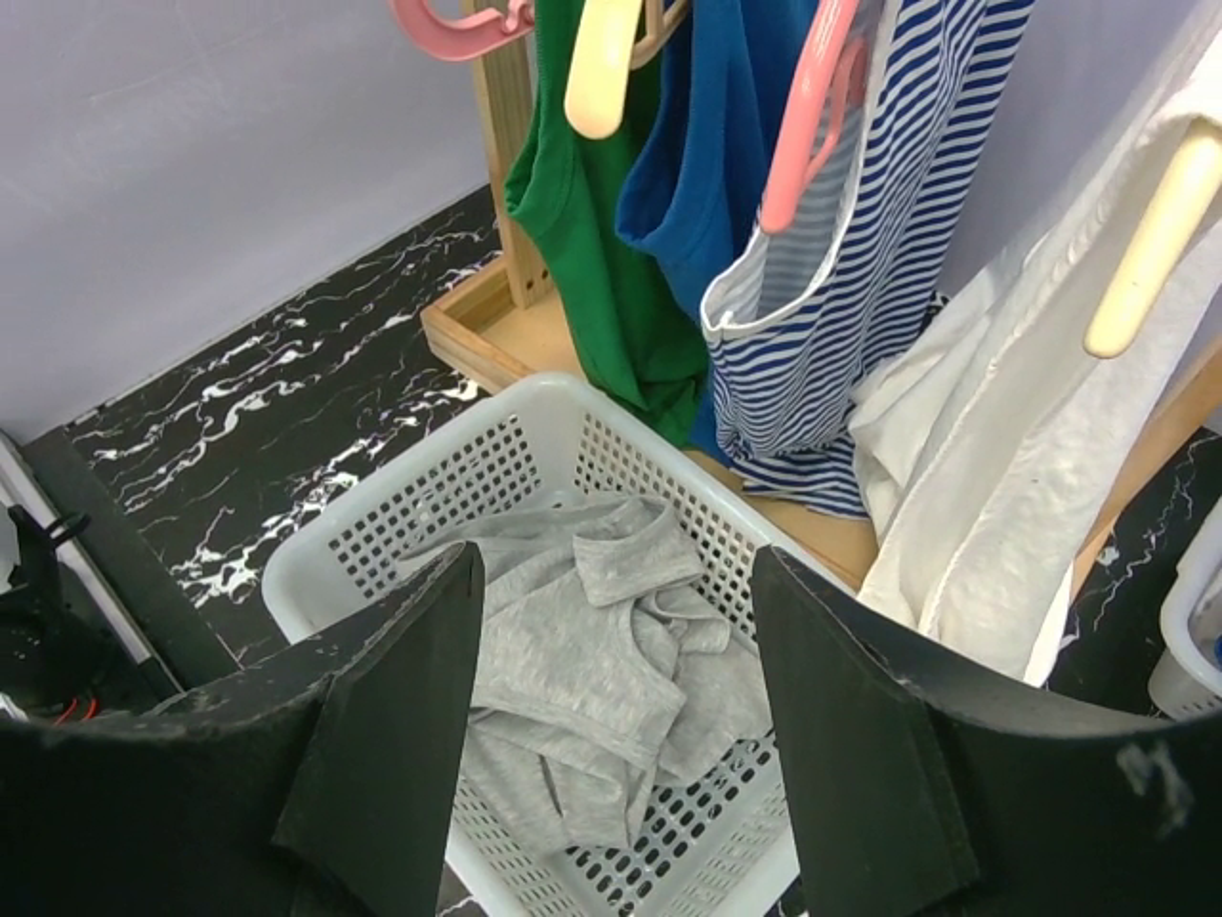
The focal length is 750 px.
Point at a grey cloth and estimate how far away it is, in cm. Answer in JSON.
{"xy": [617, 686], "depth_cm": 45.0}
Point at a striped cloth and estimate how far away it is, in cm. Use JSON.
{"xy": [821, 300], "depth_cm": 33.2}
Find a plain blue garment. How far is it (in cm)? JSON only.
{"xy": [694, 190], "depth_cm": 40.1}
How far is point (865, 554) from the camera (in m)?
0.577
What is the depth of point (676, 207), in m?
0.399
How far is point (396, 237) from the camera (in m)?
0.835
